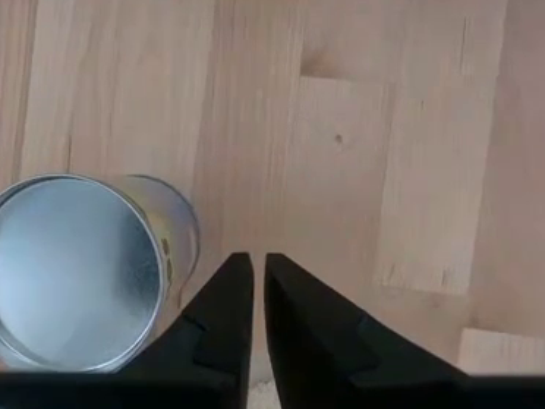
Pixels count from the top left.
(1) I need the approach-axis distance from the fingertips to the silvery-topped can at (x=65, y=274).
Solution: 4 centimetres
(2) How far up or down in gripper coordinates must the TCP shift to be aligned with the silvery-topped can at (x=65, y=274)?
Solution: 2 centimetres down
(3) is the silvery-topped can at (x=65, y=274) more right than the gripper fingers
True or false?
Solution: false
